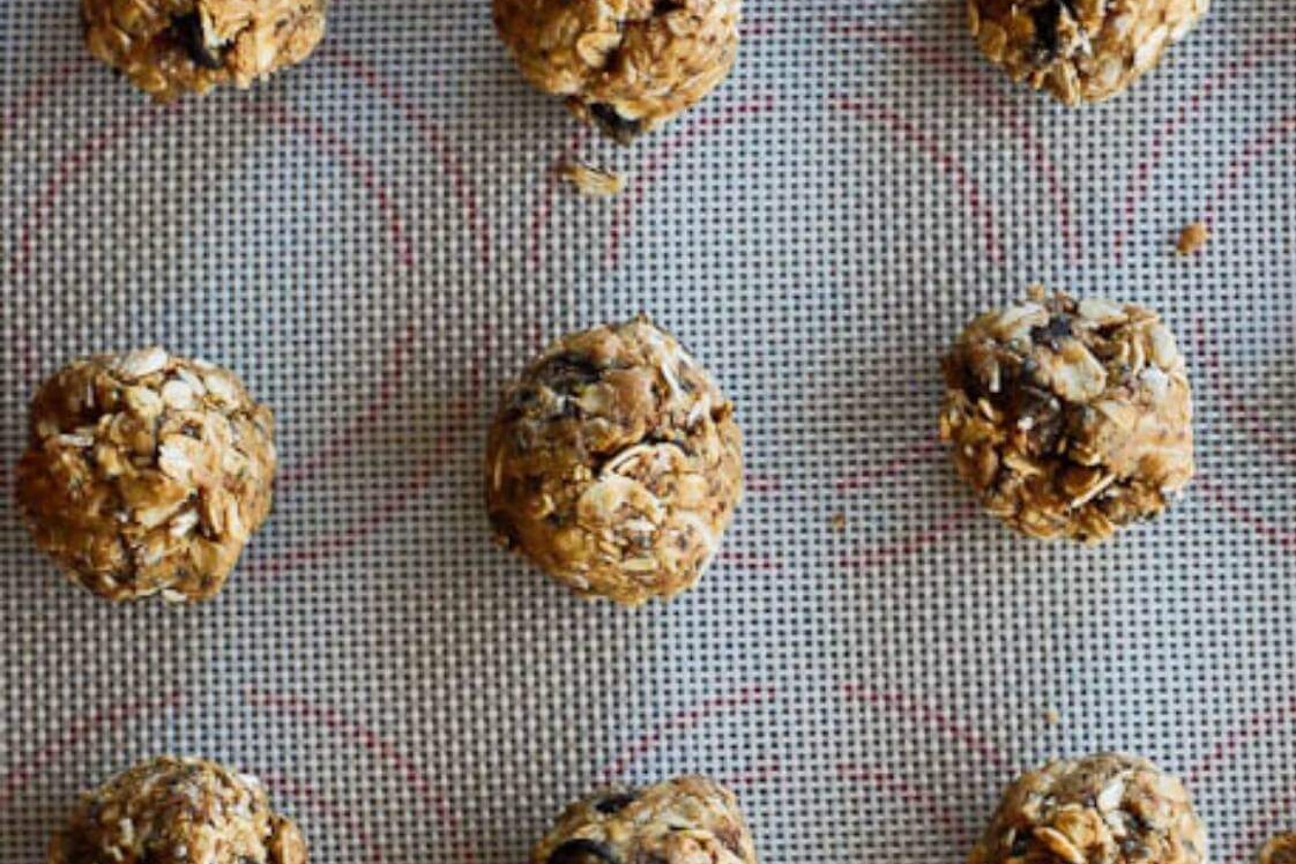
Q1. Does the width of the energy ball at (615, 464) exceed 6 cm?
A1. no

Q2. What's the distance to the energy ball at (615, 464) from the camera position in cm? Number only.
A2. 47.8

